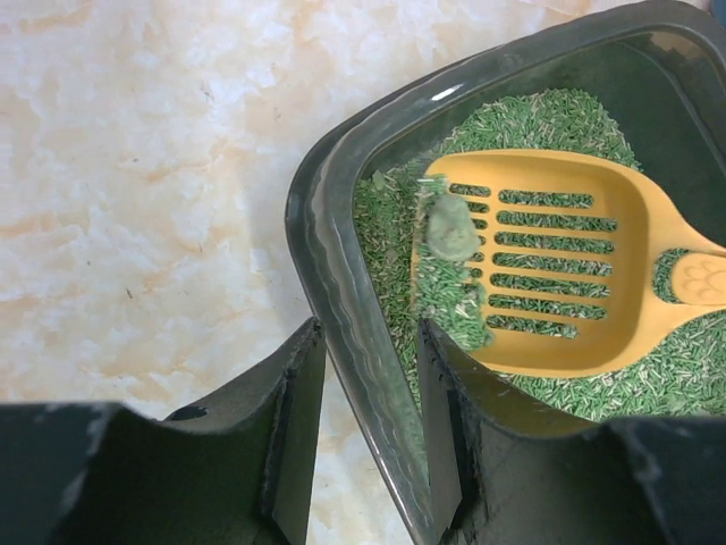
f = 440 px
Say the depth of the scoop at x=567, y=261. Approximately 21.7cm
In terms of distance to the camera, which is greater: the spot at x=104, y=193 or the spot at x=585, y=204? The spot at x=104, y=193
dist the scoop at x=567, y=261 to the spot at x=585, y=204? Approximately 2.8cm
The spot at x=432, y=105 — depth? Approximately 19.8cm
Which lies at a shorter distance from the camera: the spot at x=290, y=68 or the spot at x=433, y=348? The spot at x=433, y=348
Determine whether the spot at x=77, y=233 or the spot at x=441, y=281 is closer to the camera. The spot at x=441, y=281
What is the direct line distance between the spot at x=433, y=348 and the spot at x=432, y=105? Approximately 12.5cm
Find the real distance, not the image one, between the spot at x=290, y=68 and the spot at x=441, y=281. Approximately 19.8cm
